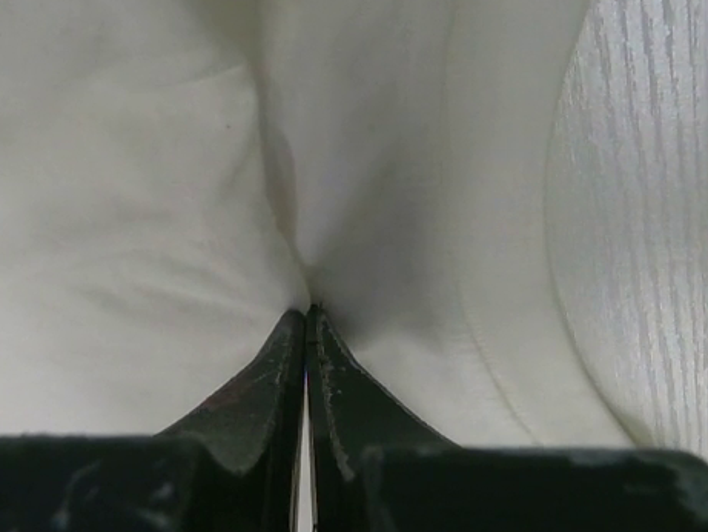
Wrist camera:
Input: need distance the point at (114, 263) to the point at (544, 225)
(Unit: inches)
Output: 3.9
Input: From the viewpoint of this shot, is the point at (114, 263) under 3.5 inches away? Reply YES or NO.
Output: NO.
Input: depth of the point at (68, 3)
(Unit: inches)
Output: 4.4
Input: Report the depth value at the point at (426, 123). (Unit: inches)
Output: 4.5
